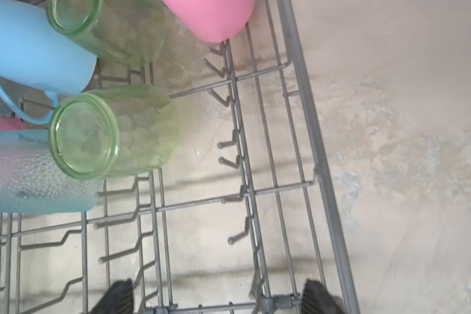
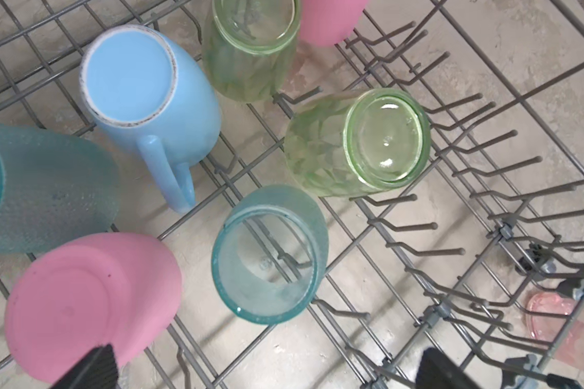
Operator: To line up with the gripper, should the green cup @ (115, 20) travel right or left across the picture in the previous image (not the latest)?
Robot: Right.
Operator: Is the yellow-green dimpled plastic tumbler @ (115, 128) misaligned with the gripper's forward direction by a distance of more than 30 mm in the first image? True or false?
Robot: True.
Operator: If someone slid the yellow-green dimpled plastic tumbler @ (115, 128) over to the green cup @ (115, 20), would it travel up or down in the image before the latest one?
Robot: Up.
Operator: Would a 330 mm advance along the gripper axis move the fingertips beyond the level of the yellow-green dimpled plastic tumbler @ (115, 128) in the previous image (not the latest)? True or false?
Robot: True.
